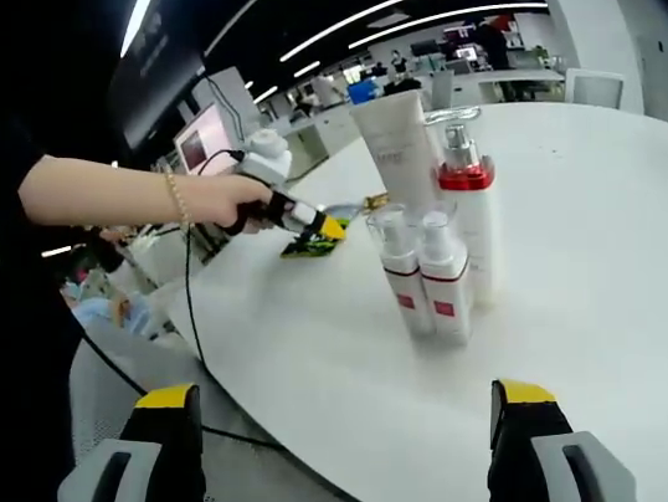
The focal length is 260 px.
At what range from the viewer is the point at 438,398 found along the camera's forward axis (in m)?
0.166

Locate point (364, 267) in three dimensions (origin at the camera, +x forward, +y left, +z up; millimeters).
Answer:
(337, -39, -21)

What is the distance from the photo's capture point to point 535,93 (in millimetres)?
1859

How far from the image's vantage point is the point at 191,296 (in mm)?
526

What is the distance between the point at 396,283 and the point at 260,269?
13.21 inches

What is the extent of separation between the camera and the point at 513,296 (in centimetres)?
20.2

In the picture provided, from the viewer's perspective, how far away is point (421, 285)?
176mm

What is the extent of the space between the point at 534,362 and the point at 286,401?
0.742 ft

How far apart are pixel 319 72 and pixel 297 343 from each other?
5778 millimetres

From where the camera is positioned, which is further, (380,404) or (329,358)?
(329,358)

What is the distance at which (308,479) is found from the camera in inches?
6.30

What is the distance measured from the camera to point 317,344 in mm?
267

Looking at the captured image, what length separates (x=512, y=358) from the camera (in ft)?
0.523

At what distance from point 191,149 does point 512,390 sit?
102.5 centimetres

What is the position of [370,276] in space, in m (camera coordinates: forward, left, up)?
(0.318, -0.044, -0.031)

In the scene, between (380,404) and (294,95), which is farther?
(294,95)

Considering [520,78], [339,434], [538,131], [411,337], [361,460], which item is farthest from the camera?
[520,78]

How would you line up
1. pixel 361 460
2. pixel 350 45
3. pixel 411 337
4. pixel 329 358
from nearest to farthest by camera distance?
pixel 361 460, pixel 411 337, pixel 329 358, pixel 350 45

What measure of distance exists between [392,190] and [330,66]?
576.5 cm

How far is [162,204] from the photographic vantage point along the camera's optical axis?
25.2 cm

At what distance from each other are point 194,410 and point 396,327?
0.202m

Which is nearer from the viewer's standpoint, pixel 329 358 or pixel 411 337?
pixel 411 337

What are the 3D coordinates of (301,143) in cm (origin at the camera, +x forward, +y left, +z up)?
(368.5, 49.7, 160.7)
